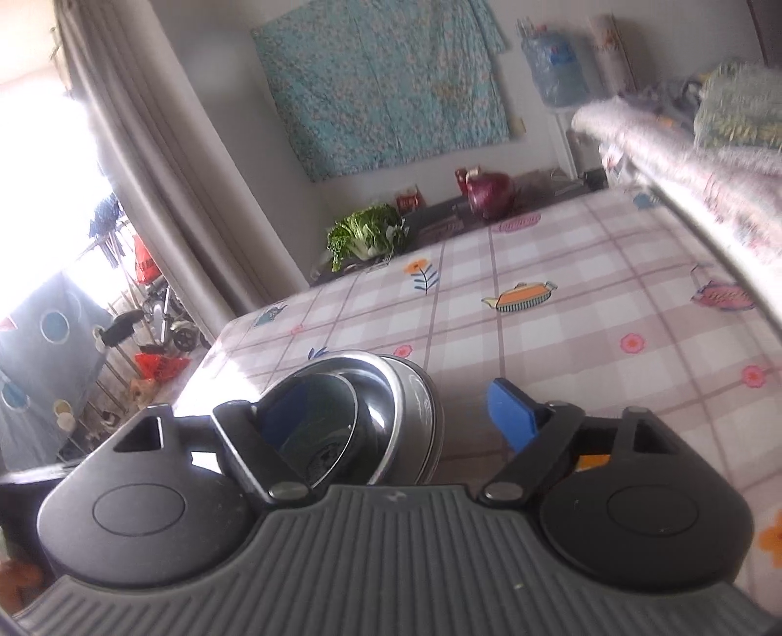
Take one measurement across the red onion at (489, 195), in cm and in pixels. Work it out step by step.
Physical size ~ 8.5 cm
Edge pixels: (467, 195), (514, 195)
Apparent size = 514 - 467 = 47 px
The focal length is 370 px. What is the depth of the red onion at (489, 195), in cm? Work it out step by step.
Distance = focal length * physical size / apparent size = 370 * 8.5 / 47 = 66.9 cm
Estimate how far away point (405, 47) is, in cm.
164.9
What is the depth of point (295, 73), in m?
1.799
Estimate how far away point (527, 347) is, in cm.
29.7
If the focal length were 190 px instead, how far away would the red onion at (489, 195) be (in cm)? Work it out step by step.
Distance = focal length * physical size / apparent size = 190 * 8.5 / 47 = 34.4 cm
